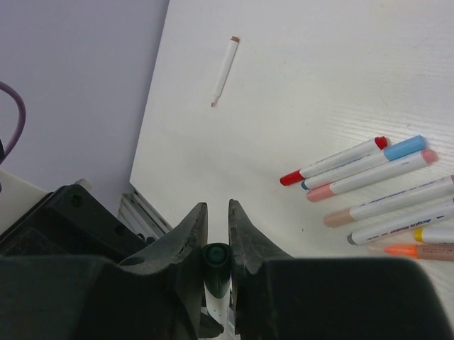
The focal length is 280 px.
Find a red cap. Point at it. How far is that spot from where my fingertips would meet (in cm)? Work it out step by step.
Where the fingertips would meet: at (218, 208), depth ≈ 14.9 cm
Red cap: at (294, 177), depth ≈ 32.4 cm
Forward = object depth - fingertip depth = 32.4 - 14.9 = 17.5 cm
Right of the fingertips ≈ 8.1 cm
Down from the fingertips ≈ -1.3 cm
Straight-line distance = sqrt(forward^2 + right^2 + down^2) = sqrt(17.5^2 + 8.1^2 + (-1.3)^2) = 19.3 cm
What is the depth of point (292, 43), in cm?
34.9
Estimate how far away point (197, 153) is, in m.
0.49
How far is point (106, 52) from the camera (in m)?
0.60
